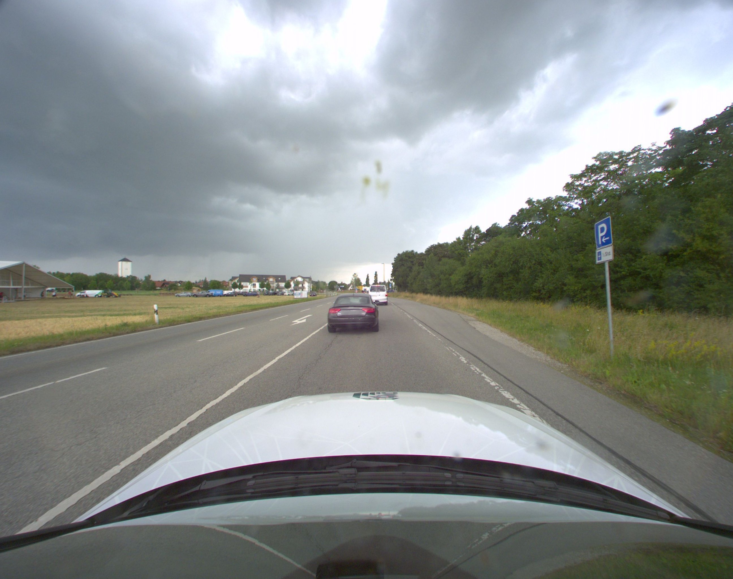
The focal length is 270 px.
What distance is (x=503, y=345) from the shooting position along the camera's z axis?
7.48 metres

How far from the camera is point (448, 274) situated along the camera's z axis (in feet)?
126

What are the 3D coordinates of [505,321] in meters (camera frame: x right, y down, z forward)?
(5.59, 1.40, 11.44)

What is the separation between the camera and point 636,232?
42.4 ft

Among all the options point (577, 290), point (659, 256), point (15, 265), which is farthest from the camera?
point (15, 265)

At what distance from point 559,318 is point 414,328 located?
701 centimetres

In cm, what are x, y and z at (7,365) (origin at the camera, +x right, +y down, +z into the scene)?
(-832, 174, 627)

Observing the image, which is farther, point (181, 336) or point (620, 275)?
point (620, 275)

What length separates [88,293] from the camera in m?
73.9

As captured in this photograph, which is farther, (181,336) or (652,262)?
(652,262)

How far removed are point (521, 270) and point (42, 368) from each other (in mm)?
23823

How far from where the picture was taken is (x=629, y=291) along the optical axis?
14.3 metres

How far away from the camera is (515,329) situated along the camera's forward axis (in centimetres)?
969

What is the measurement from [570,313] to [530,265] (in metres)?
8.50

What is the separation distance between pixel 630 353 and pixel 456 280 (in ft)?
95.1

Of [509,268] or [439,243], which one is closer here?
[509,268]

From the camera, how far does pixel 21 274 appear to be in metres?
59.8

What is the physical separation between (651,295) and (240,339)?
17.9m

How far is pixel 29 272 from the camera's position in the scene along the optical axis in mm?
58974

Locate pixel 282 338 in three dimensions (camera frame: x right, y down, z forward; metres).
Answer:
(-2.88, 1.61, 8.86)

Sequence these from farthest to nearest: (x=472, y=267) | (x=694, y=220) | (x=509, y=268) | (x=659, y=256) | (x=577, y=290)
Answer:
(x=472, y=267)
(x=509, y=268)
(x=577, y=290)
(x=659, y=256)
(x=694, y=220)

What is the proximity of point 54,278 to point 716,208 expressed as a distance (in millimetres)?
100925

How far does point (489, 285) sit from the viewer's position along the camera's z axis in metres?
28.0
